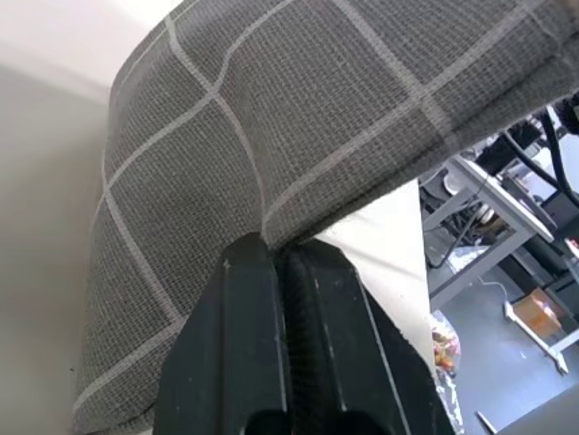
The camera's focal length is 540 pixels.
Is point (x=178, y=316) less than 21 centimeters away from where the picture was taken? Yes
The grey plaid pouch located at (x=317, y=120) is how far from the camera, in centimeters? 9.4 centimeters
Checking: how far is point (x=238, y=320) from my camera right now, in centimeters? 6.7 centimeters
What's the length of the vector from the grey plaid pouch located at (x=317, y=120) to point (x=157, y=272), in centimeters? 4.7 centimeters
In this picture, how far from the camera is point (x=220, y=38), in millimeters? 127 millimeters
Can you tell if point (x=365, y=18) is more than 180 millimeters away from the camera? No
